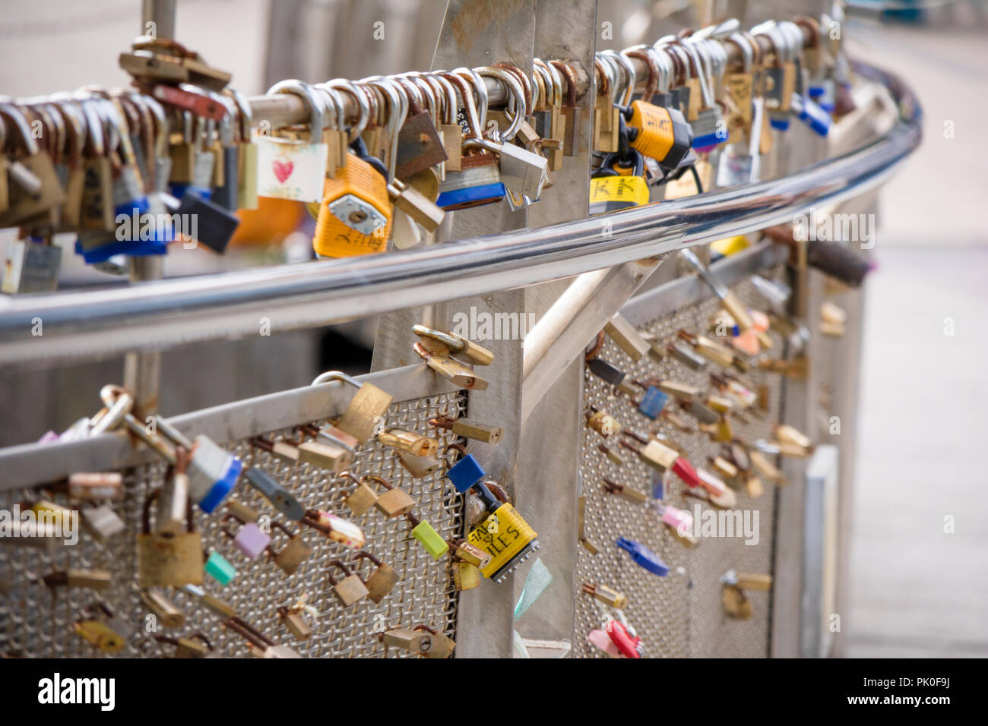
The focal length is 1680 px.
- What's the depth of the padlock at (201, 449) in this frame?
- That's 99.6 cm.
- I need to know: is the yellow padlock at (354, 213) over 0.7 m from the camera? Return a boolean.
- true
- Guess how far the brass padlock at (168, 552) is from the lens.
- I'd estimate 98.5 cm.
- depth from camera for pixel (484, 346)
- I'd say 122.1 cm.
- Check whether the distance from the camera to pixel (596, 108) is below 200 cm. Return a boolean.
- true
